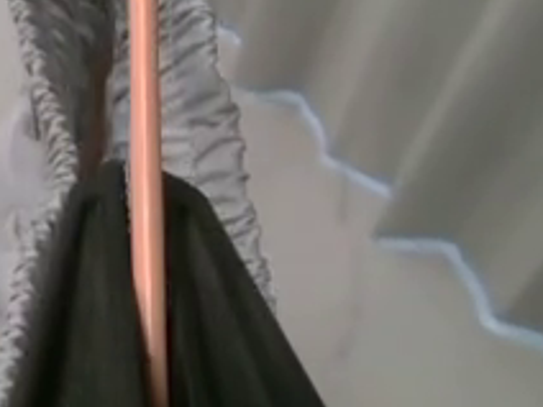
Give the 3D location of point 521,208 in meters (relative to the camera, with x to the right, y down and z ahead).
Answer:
(0.363, 0.007, 1.388)

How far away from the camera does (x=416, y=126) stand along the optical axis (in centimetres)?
148.0

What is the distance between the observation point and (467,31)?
1318 mm

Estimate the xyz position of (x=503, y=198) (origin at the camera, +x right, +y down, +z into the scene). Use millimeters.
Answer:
(343, -9, 1411)

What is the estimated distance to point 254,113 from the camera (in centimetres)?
164.5

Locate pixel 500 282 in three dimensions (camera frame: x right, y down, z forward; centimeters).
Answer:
(34.9, 12.6, 145.0)

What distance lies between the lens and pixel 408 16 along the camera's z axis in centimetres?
132.9

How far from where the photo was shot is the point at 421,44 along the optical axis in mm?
1361

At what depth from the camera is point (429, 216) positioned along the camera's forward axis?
1.491 meters

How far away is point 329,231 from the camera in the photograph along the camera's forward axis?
4.994 ft

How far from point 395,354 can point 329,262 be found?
18.8 cm

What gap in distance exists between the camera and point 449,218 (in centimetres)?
148.9

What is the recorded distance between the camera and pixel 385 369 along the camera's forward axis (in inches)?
54.60

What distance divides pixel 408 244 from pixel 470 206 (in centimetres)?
14.1
